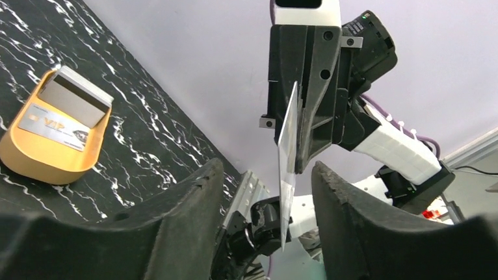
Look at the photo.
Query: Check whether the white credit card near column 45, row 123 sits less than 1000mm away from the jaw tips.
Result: Yes
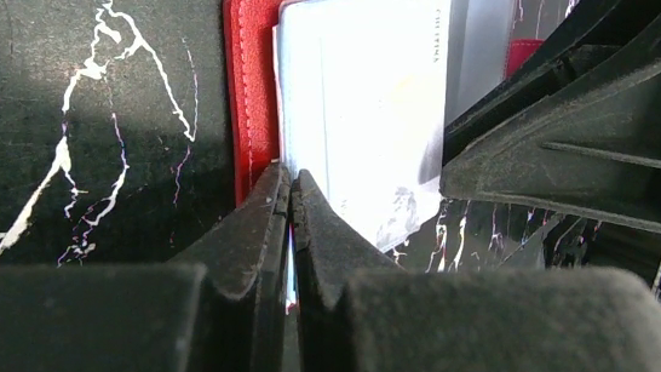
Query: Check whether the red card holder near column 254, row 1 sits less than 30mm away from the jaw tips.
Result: No
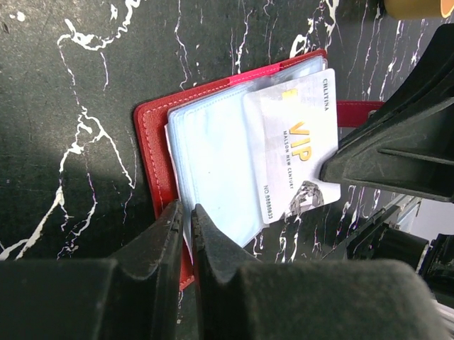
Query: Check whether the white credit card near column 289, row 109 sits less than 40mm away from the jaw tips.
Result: No
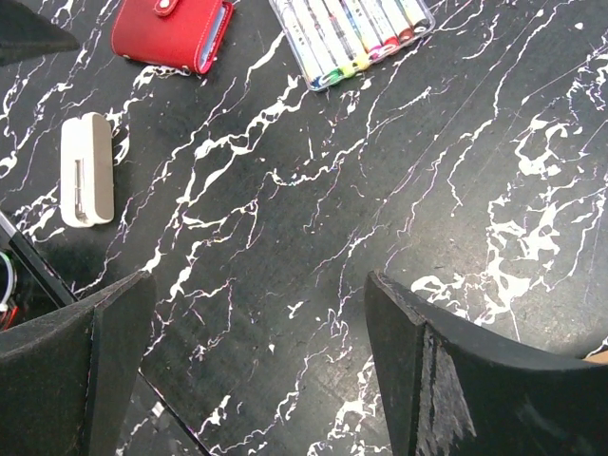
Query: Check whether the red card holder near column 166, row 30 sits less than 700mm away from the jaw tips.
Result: Yes
